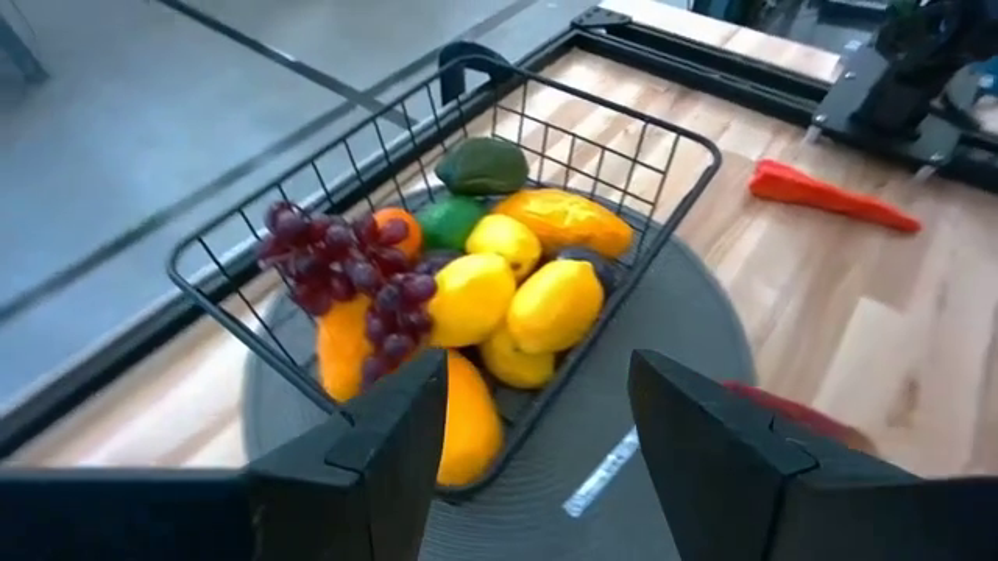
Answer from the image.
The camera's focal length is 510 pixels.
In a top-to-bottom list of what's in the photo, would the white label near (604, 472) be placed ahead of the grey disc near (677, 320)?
no
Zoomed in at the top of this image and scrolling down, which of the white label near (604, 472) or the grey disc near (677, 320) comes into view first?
the grey disc
